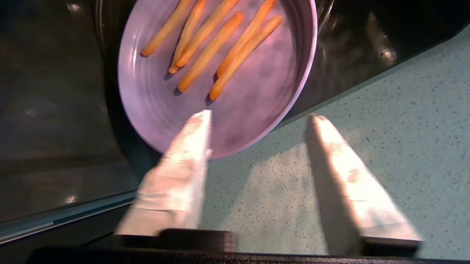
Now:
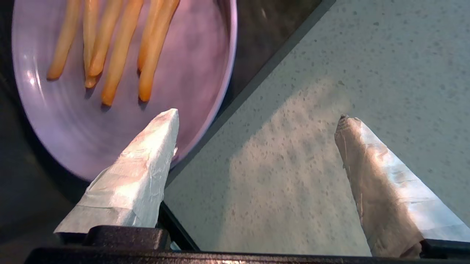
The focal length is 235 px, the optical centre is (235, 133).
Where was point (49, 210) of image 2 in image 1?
[105, 152]
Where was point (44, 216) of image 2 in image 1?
[101, 156]
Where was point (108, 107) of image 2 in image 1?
[180, 93]
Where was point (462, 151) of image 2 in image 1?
[448, 230]
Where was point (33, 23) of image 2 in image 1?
[147, 10]
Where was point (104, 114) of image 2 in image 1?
[175, 97]
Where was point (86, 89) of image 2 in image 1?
[167, 73]
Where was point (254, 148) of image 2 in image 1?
[276, 164]
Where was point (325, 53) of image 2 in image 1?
[363, 111]
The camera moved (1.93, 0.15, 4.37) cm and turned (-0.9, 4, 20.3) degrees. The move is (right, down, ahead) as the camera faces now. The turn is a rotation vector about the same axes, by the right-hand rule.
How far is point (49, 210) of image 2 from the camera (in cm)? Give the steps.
Same point in image 1: (105, 152)
Lens distortion: small
Corrected for the turn = (105, 152) rotated by (0.9, -4, -20.3) degrees = (98, 198)
Disparity in x = 98 - 49 = 49 px
Pixels from centre = 98 - 235 = -137 px
Depth = (focal length * move right - pixels from centre * move ahead) / disparity = (235 * 1.93 - (-137) * 4.37) / 49 = (453.55 - (-598.69)) / 49 = 1052.24 / 49 = 21.5 cm
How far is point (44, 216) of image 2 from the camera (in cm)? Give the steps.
Same point in image 1: (101, 156)
Lens distortion: small
Corrected for the turn = (101, 156) rotated by (0.9, -4, -20.3) degrees = (96, 203)
Disparity in x = 96 - 44 = 52 px
Pixels from centre = 96 - 235 = -139 px
Depth = (focal length * move right - pixels from centre * move ahead) / disparity = (235 * 1.93 - (-139) * 4.37) / 52 = (453.55 - (-607.43)) / 52 = 1060.98 / 52 = 20.4 cm
